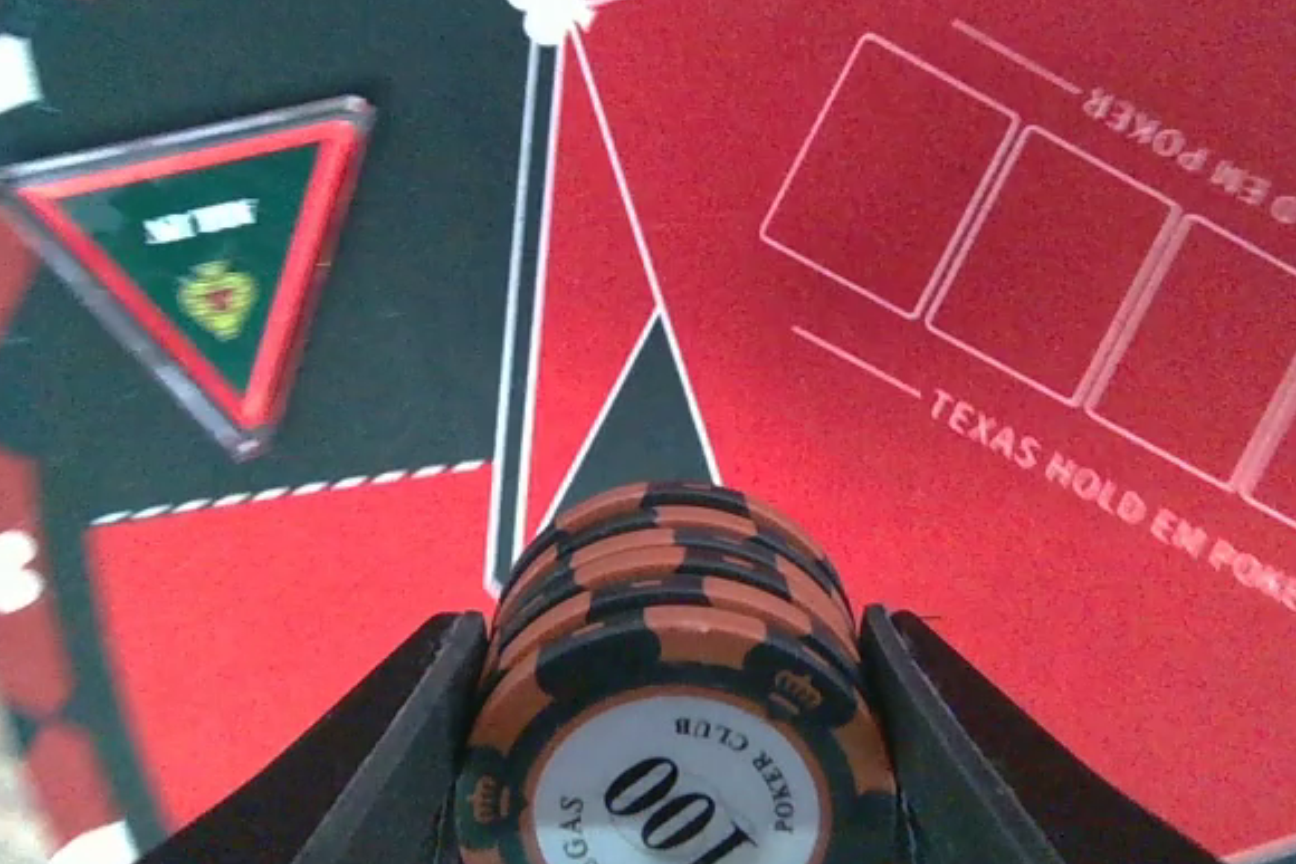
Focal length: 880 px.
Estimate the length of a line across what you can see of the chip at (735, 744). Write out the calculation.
Actual size ~ 3.0 cm
Endpoints: (470, 744), (883, 744)
Size in pixels = 883 - 470 = 413 px
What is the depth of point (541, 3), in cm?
16.8
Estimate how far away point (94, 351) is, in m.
0.17
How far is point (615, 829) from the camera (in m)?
0.08
